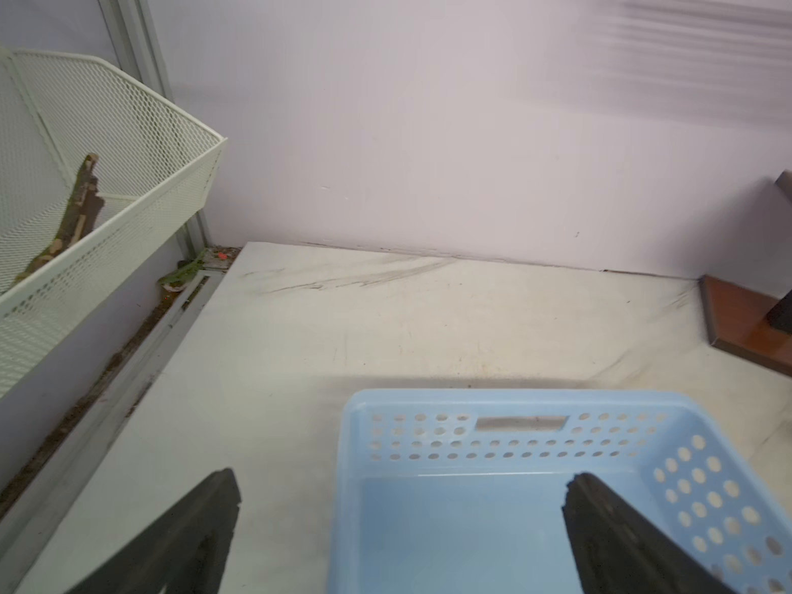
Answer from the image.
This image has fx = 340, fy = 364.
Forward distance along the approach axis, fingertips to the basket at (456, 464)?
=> about 12.7 centimetres
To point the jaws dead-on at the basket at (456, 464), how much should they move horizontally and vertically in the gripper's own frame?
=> 4.0 centimetres right and 14.8 centimetres down
